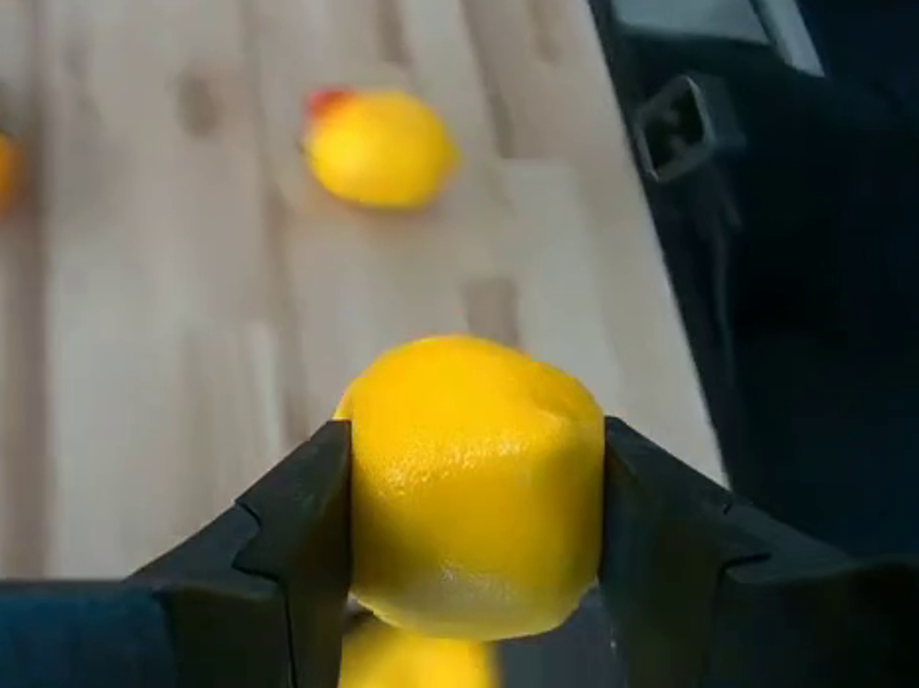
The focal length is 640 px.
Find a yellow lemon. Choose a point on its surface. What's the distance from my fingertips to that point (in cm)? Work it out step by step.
Where the fingertips would meet: pixel (468, 455), depth ≈ 11.0 cm
Yellow lemon: pixel (469, 477), depth ≈ 8.8 cm
Forward = object depth - fingertip depth = 8.8 - 11.0 = -2.2 cm
Right of the fingertips ≈ -0.2 cm
Down from the fingertips ≈ -0.1 cm
Distance = √(forward² + right² + down²) = √((-2.2)² + (-0.2)² + (-0.1)²) = 2.2 cm
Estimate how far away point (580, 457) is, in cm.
9.2
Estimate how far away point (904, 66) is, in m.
1.689
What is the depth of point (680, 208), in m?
0.366
